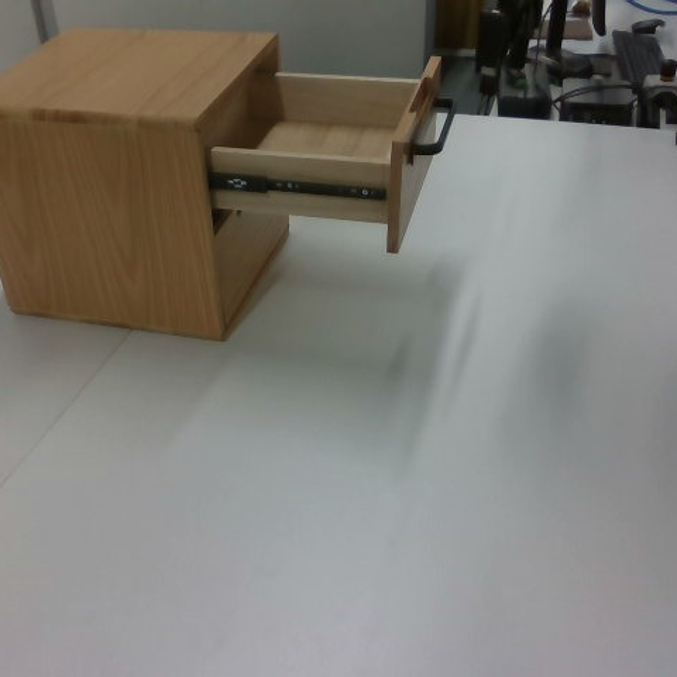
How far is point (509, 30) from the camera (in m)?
1.02
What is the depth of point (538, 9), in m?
1.08
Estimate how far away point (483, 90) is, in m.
1.06
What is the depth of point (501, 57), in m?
1.02
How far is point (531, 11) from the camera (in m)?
1.03
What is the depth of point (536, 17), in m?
1.09
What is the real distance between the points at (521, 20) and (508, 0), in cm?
3.2
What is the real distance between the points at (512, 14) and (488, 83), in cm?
8.1
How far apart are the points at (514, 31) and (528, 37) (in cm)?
8.2
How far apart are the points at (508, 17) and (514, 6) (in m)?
0.01
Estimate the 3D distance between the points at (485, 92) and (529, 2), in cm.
11.6
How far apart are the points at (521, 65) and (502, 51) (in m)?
0.10
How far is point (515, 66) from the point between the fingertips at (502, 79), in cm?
4.3
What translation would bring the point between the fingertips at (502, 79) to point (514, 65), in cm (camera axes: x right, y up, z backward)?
2.2, 2.6, -2.6
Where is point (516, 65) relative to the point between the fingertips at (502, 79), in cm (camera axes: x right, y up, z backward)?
2.5, 2.6, -2.4
